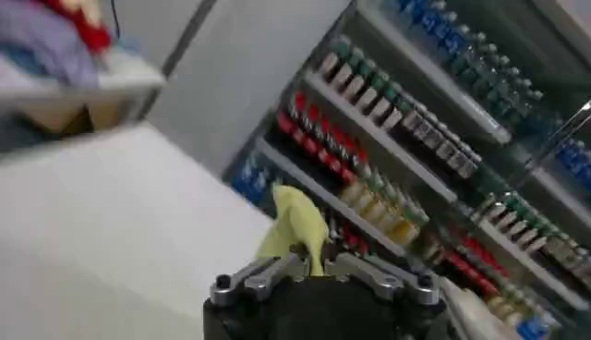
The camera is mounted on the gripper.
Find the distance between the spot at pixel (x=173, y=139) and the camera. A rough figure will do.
Roughly 192 centimeters.
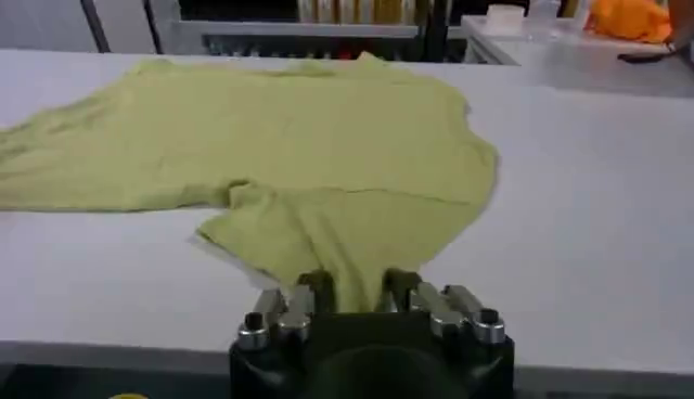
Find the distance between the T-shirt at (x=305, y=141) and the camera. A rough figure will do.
Roughly 40 centimeters.
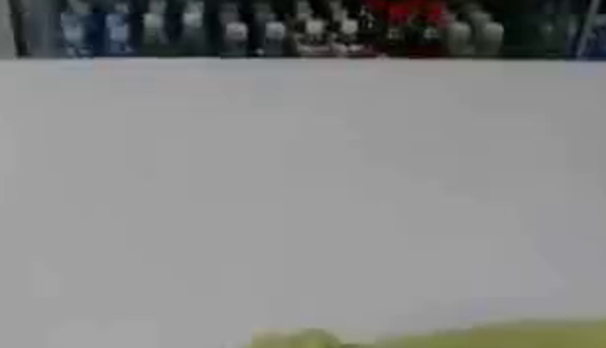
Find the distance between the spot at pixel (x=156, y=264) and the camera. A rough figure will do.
Roughly 29 centimeters.
